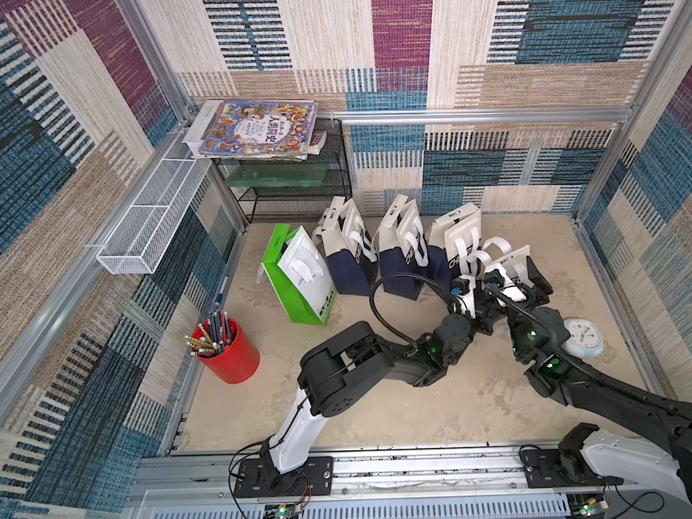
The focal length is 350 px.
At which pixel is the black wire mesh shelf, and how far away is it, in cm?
(264, 190), 115.9 cm
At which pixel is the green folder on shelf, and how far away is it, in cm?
(262, 175), 100.3 cm
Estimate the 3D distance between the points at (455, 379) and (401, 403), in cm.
14.7
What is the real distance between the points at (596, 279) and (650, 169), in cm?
34.2
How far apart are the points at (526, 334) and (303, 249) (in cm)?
52.3
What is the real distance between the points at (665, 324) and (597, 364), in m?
0.20
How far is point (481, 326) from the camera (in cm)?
79.1
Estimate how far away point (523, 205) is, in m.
1.26
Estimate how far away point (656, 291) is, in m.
0.92
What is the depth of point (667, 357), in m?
0.89
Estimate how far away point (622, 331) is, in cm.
97.9
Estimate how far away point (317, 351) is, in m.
0.55
